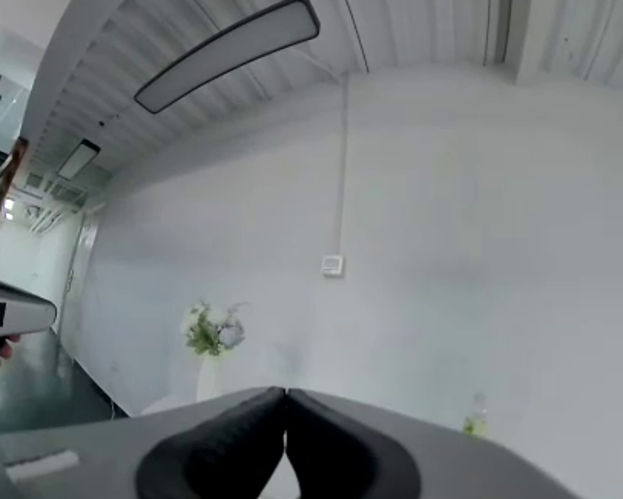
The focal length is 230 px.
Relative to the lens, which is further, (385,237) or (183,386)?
(183,386)

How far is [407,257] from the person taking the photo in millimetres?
907

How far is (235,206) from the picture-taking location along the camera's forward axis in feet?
4.414

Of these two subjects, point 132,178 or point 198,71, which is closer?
point 198,71

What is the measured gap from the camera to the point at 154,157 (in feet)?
6.918

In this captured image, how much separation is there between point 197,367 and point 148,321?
0.608 meters

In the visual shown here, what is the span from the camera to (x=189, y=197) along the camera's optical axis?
1576 mm

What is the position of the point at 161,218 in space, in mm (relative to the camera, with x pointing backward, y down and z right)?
(-1648, -271, -1192)

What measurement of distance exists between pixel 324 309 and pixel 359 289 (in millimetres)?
170

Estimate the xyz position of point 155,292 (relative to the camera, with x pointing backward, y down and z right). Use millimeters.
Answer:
(-1411, 288, -1100)

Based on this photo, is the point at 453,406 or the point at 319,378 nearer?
the point at 453,406

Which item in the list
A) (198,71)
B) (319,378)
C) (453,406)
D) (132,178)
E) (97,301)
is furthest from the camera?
(132,178)

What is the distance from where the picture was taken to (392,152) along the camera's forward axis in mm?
1079

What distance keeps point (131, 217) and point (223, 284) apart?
1568 mm

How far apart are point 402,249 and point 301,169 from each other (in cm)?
68.5

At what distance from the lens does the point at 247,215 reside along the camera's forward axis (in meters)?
1.285

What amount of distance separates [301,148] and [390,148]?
49.6cm

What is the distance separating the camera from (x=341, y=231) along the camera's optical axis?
3.436ft

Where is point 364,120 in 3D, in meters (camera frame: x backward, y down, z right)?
(-1.203, -0.707, 0.295)

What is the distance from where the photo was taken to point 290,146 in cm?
133.6

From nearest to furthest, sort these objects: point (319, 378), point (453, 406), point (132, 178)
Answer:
point (453, 406)
point (319, 378)
point (132, 178)

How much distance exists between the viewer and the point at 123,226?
1.932 metres

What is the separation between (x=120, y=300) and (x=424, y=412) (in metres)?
2.261
